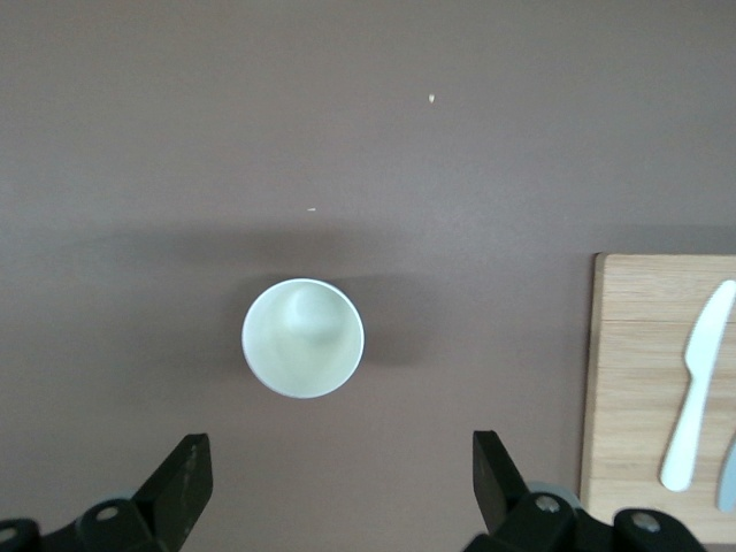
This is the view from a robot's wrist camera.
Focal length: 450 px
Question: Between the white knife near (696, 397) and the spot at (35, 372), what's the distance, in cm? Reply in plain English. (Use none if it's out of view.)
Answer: About 52.5 cm apart.

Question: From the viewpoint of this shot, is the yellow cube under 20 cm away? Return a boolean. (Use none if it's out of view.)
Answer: none

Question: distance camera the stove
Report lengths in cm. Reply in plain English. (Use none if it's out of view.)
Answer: none

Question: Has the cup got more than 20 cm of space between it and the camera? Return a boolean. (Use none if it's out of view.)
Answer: true

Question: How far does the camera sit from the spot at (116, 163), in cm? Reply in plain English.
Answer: That's 34.1 cm.

